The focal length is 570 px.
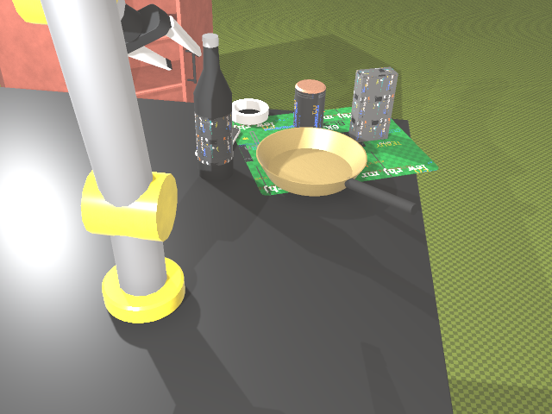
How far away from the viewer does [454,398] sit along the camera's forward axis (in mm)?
1535

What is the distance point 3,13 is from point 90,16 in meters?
1.670

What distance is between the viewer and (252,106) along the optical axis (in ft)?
4.847

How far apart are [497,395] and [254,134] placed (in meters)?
0.975

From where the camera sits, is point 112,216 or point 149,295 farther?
point 149,295

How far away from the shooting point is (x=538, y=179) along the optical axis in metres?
2.444

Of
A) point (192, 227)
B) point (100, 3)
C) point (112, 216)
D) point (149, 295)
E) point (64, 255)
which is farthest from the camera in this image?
point (192, 227)

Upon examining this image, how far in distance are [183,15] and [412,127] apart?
129.4 centimetres

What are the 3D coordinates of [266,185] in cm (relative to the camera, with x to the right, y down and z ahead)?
(-2.1, -4.7, 119.7)

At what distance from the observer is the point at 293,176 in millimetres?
1220

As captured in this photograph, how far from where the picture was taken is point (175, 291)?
2.918 ft

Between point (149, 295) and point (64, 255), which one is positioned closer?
point (149, 295)

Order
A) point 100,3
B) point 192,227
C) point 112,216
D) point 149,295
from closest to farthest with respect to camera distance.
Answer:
point 100,3
point 112,216
point 149,295
point 192,227

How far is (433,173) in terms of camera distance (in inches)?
96.85

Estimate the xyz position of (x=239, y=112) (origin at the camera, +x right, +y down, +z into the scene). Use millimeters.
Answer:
(-91, -236, 1412)

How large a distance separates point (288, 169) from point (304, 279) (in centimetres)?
34.2

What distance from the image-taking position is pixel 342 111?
1486 millimetres

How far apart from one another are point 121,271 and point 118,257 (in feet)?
0.090

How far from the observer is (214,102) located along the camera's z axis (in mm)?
1096

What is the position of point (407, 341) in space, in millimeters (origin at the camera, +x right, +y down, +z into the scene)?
(202, 206, 864)

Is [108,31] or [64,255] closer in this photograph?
[108,31]

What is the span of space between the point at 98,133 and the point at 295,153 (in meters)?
0.667

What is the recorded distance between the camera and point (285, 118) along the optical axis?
1.445 m
